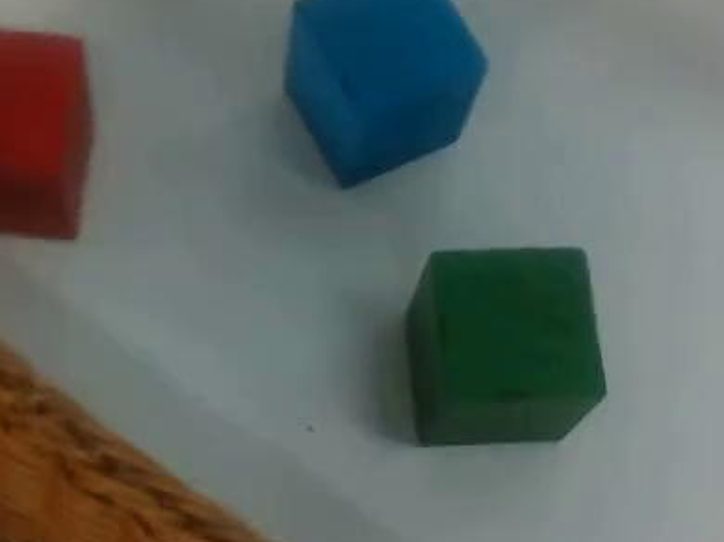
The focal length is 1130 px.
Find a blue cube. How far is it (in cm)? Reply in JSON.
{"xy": [387, 67], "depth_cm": 37.2}
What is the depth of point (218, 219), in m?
0.402
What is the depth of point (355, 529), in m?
0.362
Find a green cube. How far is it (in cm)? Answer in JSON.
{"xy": [502, 342], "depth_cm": 33.5}
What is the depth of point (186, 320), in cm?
38.7
